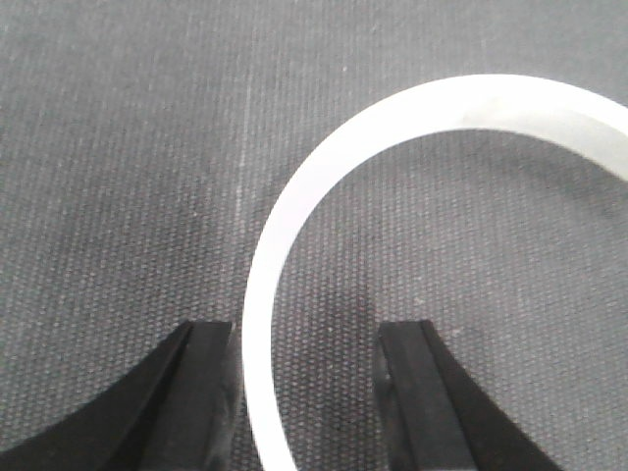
distance from camera to point (567, 21)?
=> 20.7 cm
is point (307, 405) behind point (394, 66) depth-wise
(yes/no)
=> no
How far does the camera sit from point (315, 228)?
=> 16.8 cm
What distance is there between point (307, 405) and point (394, 66)?
=> 13.0 cm
Please report the distance between the lens and point (131, 87).
=> 17.9 cm
Measured from the camera, is point (257, 206) farther than point (132, 405)? (yes/no)
=> yes
Say how far point (567, 21) is from point (132, 405).
=> 22.2 cm
How far off is point (131, 87) from point (257, 206)?
=> 6.5 cm
